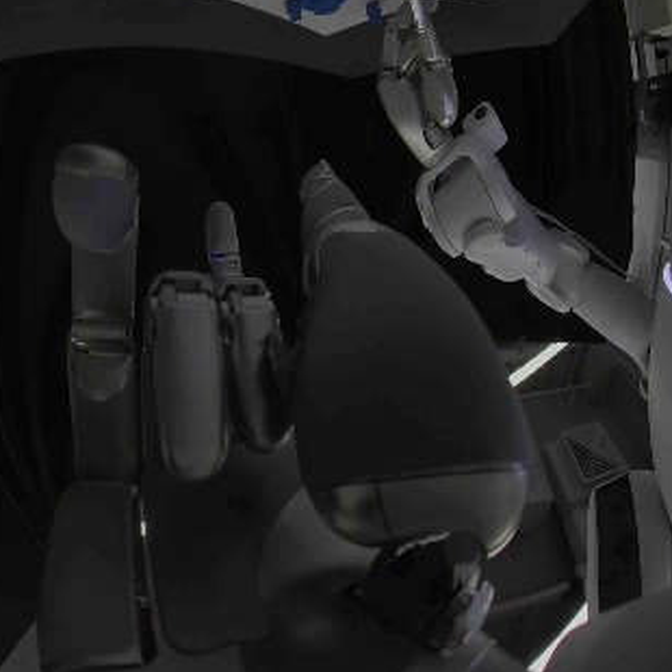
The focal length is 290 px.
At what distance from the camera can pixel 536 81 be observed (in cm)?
100.4

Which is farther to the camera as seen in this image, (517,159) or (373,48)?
(517,159)

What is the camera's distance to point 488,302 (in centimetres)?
136.5

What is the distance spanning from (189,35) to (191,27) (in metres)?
0.024

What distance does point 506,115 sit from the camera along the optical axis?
1.053 metres

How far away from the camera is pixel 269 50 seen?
408mm

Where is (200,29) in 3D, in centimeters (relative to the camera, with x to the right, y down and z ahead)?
(-17.3, -32.2, 26.3)

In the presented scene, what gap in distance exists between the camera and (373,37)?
438 millimetres

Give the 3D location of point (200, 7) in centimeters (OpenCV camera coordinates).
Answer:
(-14.8, -29.9, 21.6)

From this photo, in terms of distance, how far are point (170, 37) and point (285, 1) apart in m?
0.164

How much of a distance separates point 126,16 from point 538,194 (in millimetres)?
1620

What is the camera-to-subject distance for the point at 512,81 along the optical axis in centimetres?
102.1

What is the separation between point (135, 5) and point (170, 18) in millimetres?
60

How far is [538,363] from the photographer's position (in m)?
1.838

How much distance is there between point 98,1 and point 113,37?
84 millimetres

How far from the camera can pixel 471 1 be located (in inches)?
11.68

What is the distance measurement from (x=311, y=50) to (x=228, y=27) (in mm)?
229

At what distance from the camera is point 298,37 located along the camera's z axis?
1.253 ft

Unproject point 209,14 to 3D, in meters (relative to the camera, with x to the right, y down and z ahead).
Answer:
(-0.147, -0.310, 0.236)
